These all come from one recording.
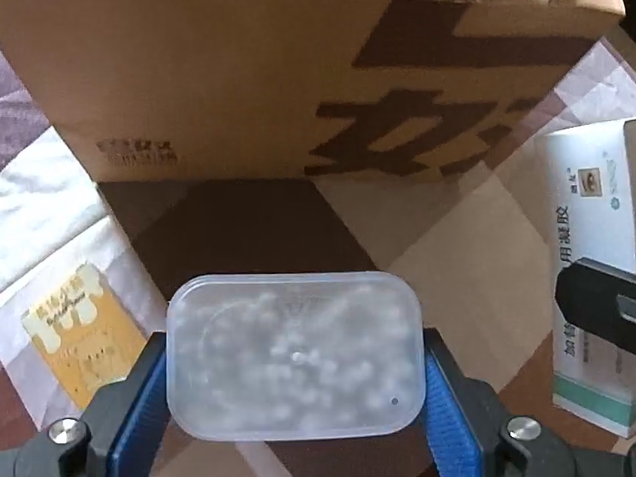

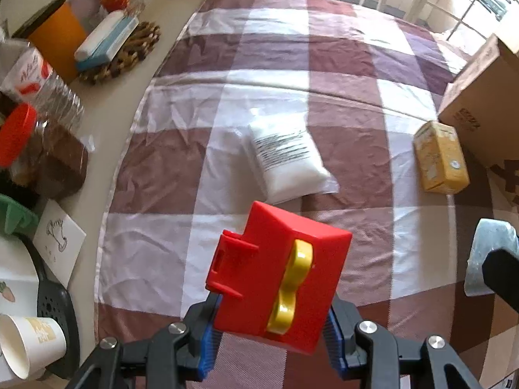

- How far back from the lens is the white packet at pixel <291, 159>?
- 0.21 metres
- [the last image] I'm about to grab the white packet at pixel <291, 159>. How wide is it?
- 0.06 metres
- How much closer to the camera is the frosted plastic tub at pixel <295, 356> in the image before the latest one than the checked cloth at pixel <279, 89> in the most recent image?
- 0.17 metres
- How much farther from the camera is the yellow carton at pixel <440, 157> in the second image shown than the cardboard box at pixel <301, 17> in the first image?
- 0.10 metres
